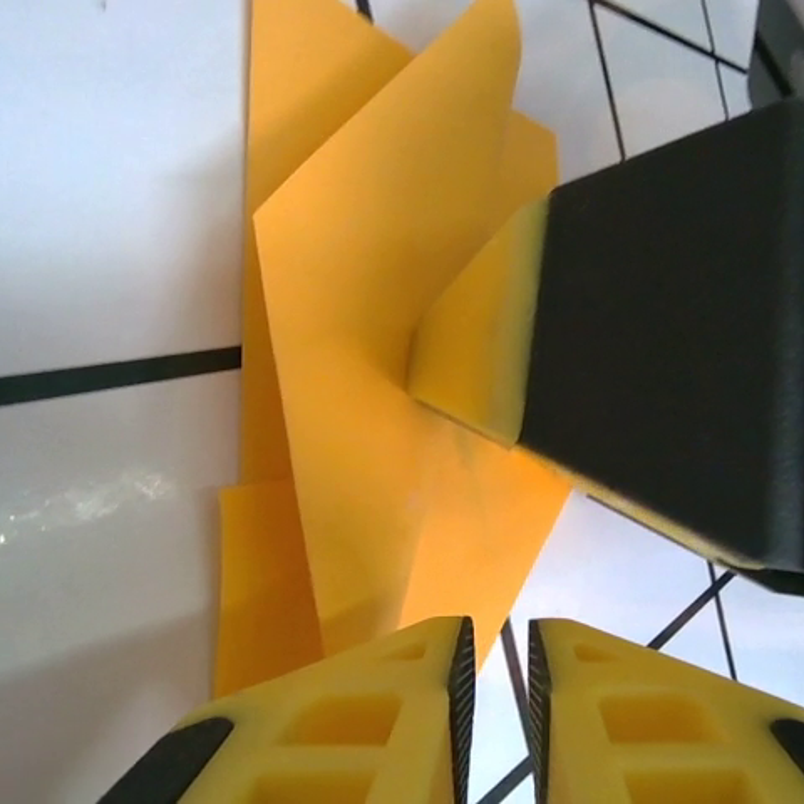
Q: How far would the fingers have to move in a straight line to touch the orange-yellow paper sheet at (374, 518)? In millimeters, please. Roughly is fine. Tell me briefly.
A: Approximately 40 millimetres.
